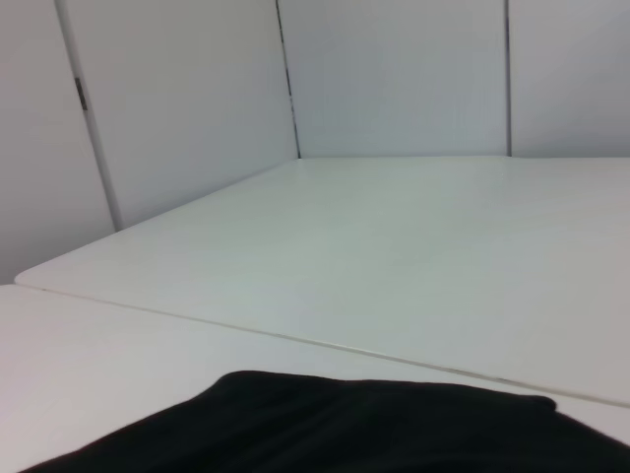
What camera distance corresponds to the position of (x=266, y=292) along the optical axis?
0.554 m

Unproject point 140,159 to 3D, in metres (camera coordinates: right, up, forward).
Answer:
(-0.261, 0.115, 0.868)

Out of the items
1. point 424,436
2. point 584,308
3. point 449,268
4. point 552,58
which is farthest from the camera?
point 552,58

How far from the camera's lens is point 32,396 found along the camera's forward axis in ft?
1.416

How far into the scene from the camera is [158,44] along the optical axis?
2.839ft

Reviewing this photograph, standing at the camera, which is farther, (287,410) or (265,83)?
(265,83)

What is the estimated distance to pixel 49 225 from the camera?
78.8 centimetres

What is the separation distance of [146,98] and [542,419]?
721 millimetres

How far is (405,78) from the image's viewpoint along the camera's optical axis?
0.963 m

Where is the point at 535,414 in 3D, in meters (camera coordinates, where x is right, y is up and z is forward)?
(0.112, -0.092, 0.315)

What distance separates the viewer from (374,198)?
0.817 metres

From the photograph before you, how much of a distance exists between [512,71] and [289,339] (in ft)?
1.969

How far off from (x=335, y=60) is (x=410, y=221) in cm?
43.9

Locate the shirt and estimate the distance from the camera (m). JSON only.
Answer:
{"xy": [374, 429], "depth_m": 0.321}

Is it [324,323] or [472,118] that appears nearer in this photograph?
[324,323]

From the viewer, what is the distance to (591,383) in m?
0.351

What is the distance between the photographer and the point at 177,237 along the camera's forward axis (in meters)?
0.773

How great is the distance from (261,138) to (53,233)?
1.311 ft
